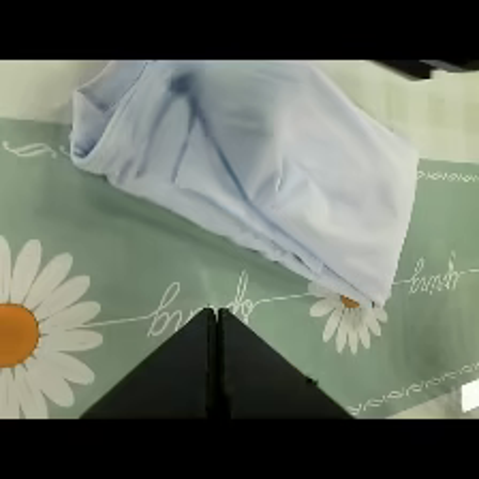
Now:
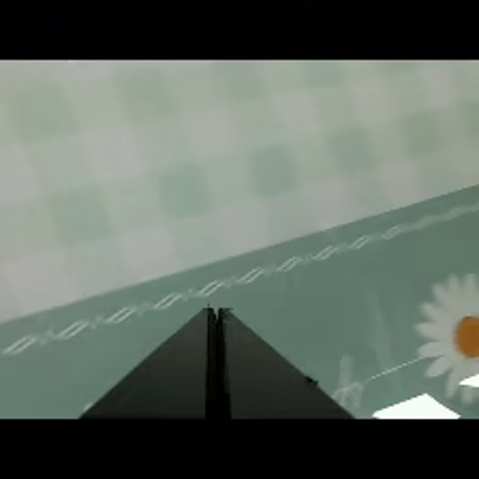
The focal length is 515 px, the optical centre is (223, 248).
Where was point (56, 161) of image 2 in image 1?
out of view
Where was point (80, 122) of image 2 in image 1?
out of view
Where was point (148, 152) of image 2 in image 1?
out of view
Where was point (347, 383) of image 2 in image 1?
[251, 293]
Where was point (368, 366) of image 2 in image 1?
[272, 283]
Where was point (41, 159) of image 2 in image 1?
out of view
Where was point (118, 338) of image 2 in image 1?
[26, 165]
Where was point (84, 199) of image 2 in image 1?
out of view
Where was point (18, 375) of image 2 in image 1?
out of view
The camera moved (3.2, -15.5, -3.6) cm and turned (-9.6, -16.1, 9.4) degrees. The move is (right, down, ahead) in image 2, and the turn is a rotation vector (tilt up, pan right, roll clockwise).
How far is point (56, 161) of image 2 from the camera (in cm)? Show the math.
In image 1: out of view, so can't triangulate
Estimated depth ≈ 35.5 cm
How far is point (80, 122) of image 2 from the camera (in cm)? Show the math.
In image 1: out of view, so can't triangulate
Estimated depth ≈ 36.2 cm
